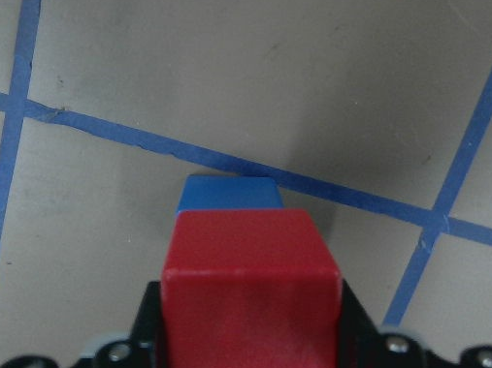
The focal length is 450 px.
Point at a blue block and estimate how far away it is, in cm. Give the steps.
Pixel: (227, 196)
Edges: (181, 195), (278, 187)
Span in pixels = √((278 - 181)² + (195 - 187)²) = 97 px
True span ≈ 4.9 cm
Depth = focal length · true span / span in pixels = 450 · 4.9 / 97 = 22.7 cm
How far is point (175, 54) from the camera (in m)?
0.23
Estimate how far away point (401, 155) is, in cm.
24.1
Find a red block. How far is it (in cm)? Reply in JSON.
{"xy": [249, 291], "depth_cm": 12.8}
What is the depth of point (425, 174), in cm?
24.4
